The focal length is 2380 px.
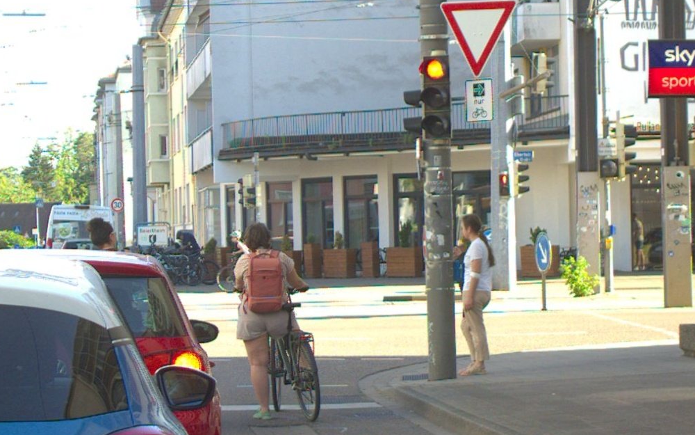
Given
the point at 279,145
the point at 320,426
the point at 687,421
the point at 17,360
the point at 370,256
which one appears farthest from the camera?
the point at 279,145

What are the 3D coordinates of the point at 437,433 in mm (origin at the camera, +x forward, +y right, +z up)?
(18676, 702, -1682)

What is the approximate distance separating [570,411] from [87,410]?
12880mm

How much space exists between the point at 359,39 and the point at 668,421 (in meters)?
57.7

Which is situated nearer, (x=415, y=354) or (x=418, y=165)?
(x=415, y=354)

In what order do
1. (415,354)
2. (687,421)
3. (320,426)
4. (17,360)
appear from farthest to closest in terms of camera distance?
(415,354) > (320,426) > (687,421) > (17,360)

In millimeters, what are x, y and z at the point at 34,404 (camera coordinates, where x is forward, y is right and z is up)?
(5654, -747, -443)

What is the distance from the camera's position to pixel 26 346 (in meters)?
5.85

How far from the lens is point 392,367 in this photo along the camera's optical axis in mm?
26729

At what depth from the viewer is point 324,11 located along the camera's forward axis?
74.2m

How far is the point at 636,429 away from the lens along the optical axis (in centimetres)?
1673

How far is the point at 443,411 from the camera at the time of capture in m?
20.3

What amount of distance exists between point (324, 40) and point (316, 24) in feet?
1.93

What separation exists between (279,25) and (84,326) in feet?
224

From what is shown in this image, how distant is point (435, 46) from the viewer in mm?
74647

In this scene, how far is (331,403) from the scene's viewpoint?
21.7m

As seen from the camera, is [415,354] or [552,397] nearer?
[552,397]

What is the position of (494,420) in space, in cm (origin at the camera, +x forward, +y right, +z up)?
(1820, 112, -153)

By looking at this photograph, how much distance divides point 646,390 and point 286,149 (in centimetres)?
5088

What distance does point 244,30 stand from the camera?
243 feet

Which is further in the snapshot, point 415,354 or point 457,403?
point 415,354

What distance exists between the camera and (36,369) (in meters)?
5.68

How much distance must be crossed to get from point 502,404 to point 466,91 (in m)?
55.4
